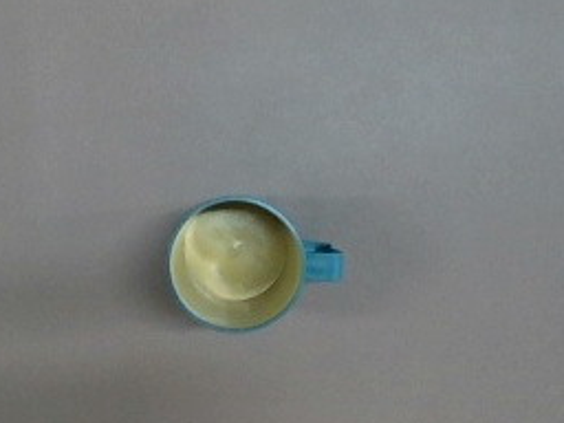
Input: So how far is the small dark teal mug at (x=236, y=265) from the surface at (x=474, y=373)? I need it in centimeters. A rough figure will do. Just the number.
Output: 19
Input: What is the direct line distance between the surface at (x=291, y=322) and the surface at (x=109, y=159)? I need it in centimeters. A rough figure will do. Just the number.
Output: 17
